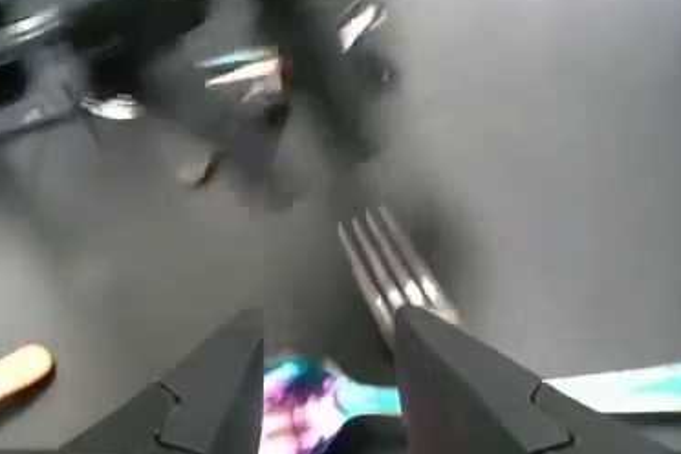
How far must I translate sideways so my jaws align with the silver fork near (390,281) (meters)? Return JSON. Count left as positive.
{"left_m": -0.037}

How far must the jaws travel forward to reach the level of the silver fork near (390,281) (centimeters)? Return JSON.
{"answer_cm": 11.3}

